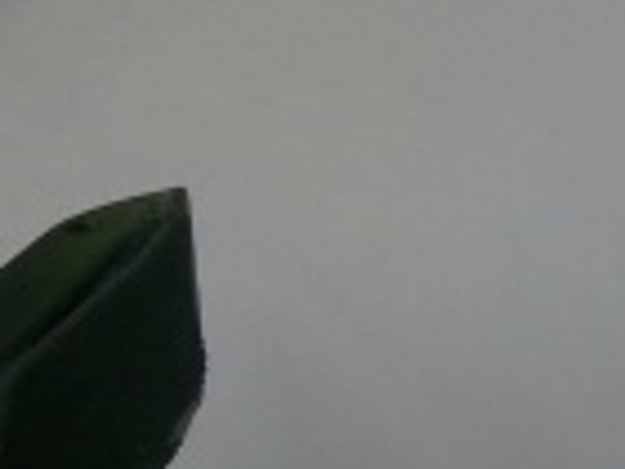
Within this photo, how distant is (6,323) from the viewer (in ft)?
0.246

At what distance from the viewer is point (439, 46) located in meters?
0.239

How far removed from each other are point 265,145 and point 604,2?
3.90 inches

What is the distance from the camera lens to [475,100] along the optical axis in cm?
22.5

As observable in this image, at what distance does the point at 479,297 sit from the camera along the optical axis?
0.186 meters

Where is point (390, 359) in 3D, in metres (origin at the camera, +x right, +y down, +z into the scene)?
(0.015, 0.023, 0.179)

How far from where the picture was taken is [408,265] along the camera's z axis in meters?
0.193

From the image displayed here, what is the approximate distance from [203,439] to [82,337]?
0.330 feet

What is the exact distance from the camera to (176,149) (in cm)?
22.4

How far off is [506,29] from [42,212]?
117 mm

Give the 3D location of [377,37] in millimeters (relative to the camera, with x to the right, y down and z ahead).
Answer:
(17, -50, 244)

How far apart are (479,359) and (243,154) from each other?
7.5 cm

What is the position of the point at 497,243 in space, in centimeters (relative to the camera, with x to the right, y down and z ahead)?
(3.8, 0.2, 19.5)

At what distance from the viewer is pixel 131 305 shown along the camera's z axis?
8.3 cm

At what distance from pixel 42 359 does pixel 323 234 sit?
0.132m

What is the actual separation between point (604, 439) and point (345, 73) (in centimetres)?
11.3

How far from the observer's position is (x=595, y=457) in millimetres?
160

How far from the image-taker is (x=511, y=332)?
0.180 metres
